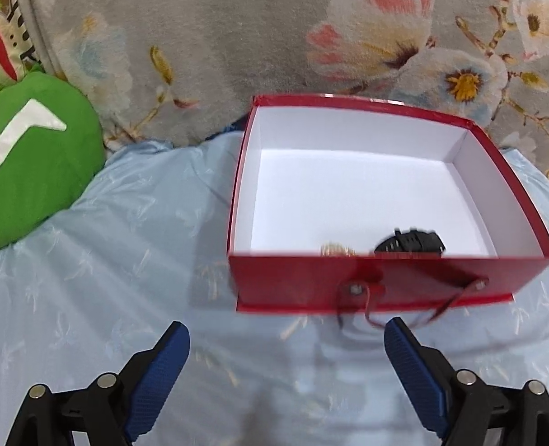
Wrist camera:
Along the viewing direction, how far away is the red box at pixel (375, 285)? ~194 millimetres
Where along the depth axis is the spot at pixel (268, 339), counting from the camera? ~223 millimetres
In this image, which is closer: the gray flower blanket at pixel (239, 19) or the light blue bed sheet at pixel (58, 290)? the light blue bed sheet
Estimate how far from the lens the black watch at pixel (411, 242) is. ~249 millimetres
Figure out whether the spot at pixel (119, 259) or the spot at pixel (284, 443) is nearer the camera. the spot at pixel (284, 443)
